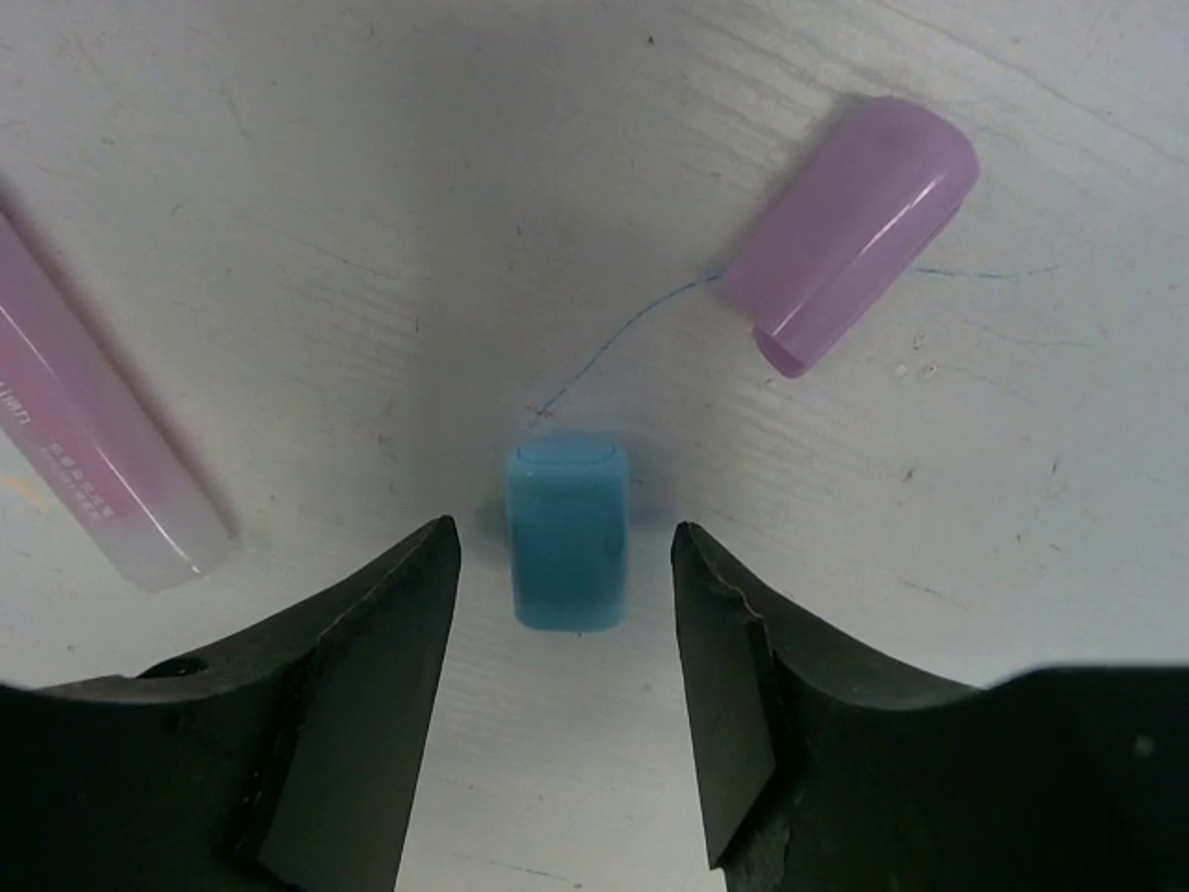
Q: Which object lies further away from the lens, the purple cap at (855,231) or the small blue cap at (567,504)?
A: small blue cap
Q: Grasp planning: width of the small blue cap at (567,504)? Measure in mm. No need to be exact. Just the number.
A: 23
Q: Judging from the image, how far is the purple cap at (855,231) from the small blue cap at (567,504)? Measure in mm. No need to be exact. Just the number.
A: 68
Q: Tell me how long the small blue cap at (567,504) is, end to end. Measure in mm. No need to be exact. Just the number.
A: 41
